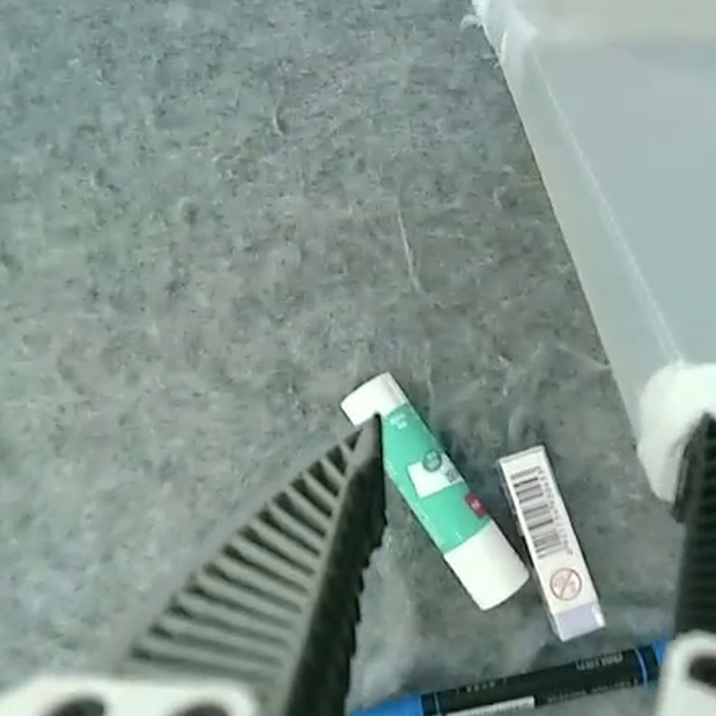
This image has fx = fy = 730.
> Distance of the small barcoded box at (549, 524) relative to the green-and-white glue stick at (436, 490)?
~3.9 cm
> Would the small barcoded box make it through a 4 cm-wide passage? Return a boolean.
True
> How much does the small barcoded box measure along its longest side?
~6.1 cm
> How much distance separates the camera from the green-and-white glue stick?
~23.7 cm
